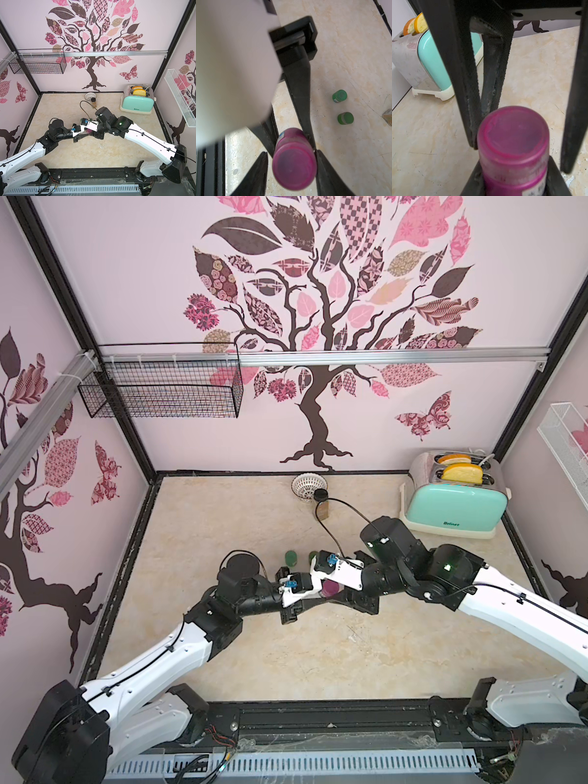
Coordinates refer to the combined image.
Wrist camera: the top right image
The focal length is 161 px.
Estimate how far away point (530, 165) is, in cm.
6.2
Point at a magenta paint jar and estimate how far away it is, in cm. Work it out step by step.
Location: (512, 189)
Edges: (479, 162), (548, 162)
Size in the image = 548 - 479 = 69 px
Physical size ≈ 3.0 cm
Distance from the camera = focal length × physical size / size in the image = 161 × 3.0 / 69 = 7.0 cm
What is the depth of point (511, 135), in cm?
7.1
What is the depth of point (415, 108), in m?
0.53
